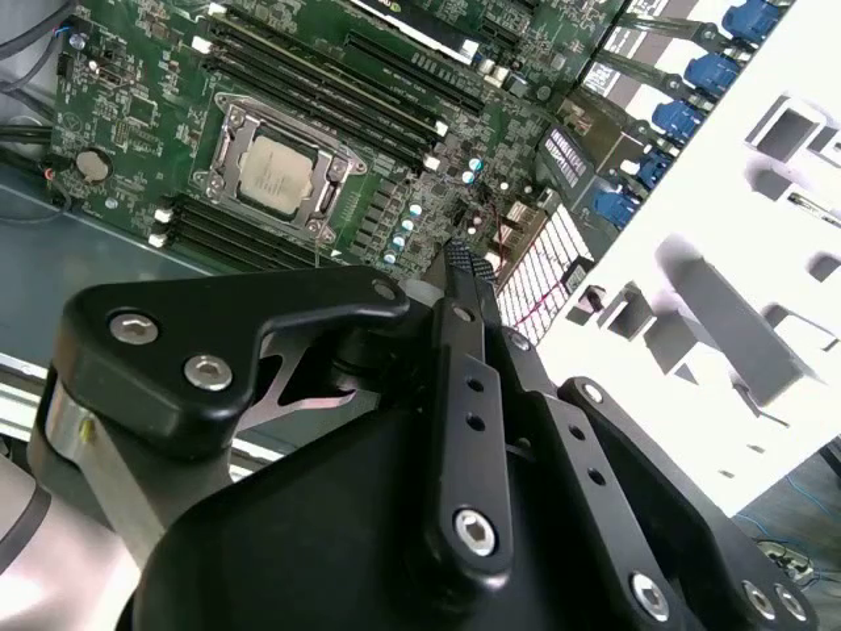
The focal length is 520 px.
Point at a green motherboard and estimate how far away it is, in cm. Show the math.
Position in the image: (243, 134)
Edge pixels: (53, 138), (540, 138)
Size in the image = 540 - 53 = 487 px
Physical size ≈ 31.7 cm
Distance from the camera = focal length · physical size / size in the image = 520 · 31.7 / 487 = 33.8 cm
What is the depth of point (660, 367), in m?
0.40
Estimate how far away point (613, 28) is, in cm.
29.4
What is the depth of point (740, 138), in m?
0.18
